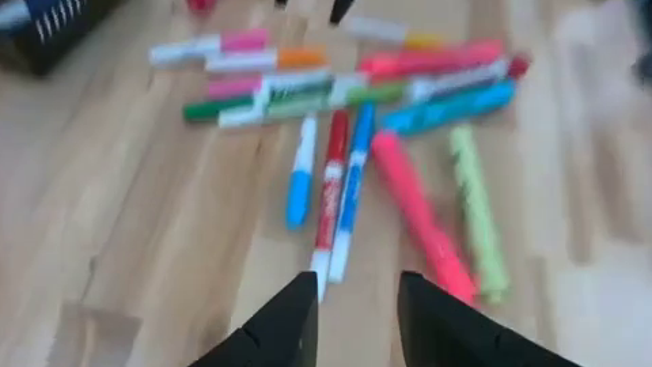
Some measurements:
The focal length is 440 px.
How far am I from the black basket @ (x=29, y=48), measured at the fingertips, in millimetres?
Answer:
Approximately 261 mm.
what sideways move puts the gripper in line with the blue-capped marker @ (x=304, y=159), in millimetres?
Answer:
Left 21 mm.
110 mm forward along the gripper axis — would that still leave it short of the blue-capped marker @ (x=304, y=159)? (yes/no)
Answer:
Yes.
Does the red marker @ (x=386, y=65) appear on the left or right relative to the tool tip?
Answer:
Right.
Robot, how far forward along the tool axis is the red marker @ (x=386, y=65) from your fingertips, in millimetres?
Answer:
Approximately 245 mm.
Tell me the up/down offset of the red marker @ (x=386, y=65) relative to the end effector's line of sight in the wrist image. Report lengths in millimetres.
Answer:
Up 50 mm.
